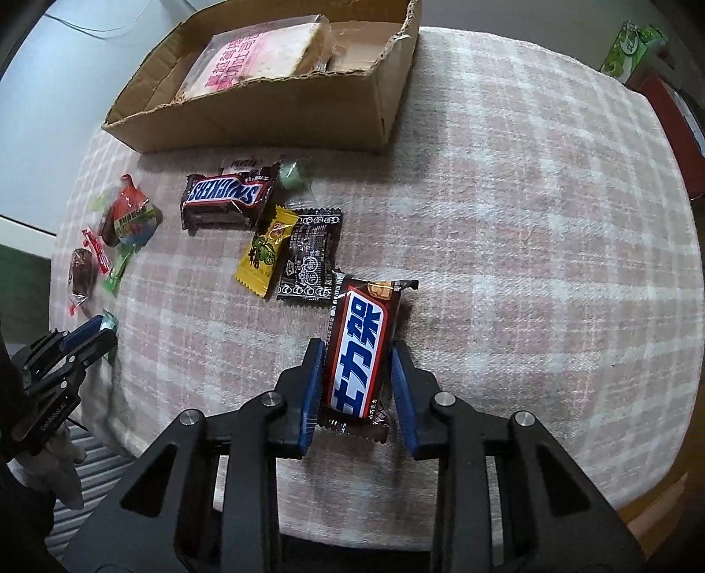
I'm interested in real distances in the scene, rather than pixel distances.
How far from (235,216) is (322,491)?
0.547 ft

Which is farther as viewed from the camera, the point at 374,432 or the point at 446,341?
the point at 446,341

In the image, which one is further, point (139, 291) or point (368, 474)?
point (139, 291)

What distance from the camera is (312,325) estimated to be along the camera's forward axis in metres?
0.14

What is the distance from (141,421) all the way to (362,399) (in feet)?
0.64

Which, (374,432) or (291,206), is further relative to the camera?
(291,206)

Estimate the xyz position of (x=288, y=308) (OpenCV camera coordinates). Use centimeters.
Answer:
(-3.4, 1.6, 13.9)

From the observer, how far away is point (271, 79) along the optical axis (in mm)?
90

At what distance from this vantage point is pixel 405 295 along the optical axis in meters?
0.13

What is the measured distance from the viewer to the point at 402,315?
12.9cm

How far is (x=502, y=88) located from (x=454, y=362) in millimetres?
191

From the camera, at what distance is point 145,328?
15.5cm

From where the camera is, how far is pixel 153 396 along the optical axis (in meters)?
0.15

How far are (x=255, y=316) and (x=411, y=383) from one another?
0.09 meters

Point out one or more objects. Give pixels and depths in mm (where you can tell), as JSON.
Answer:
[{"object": "black candy packet", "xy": [310, 260], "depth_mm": 133}, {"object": "yellow candy packet", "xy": [264, 251], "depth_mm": 137}, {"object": "clear-wrapped cake slice", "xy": [255, 53]}, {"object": "brown chocolate bar", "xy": [361, 348], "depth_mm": 104}]

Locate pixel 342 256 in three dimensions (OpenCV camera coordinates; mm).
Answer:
(-6, -11, 140)

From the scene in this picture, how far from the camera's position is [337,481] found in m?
0.12

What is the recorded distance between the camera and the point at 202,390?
0.14 metres
